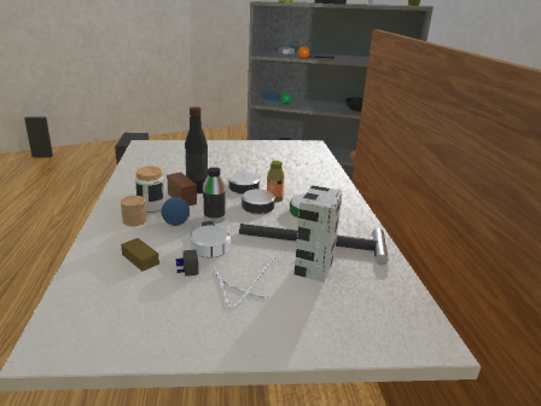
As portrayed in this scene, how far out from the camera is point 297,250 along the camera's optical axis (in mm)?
846

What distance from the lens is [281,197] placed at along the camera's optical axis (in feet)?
3.83

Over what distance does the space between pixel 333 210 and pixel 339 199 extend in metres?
0.06

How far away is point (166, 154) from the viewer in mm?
1457

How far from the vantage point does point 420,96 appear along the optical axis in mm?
1171

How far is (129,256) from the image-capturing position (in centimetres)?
87.5

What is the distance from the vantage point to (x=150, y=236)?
973 millimetres

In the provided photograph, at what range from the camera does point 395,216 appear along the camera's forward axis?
134.3cm

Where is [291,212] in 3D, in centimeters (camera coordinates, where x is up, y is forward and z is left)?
(-2.3, 109.4, -5.2)

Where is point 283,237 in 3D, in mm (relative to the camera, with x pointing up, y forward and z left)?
(-77, 978, -27)

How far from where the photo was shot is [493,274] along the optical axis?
88.2 centimetres

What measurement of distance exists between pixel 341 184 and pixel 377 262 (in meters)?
0.41

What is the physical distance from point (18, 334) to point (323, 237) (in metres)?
1.37

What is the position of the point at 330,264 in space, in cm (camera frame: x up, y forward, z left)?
(-12.2, 88.7, -11.9)

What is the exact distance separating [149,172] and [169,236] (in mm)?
178

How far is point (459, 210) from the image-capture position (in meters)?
1.00

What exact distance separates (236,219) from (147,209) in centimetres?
22.0
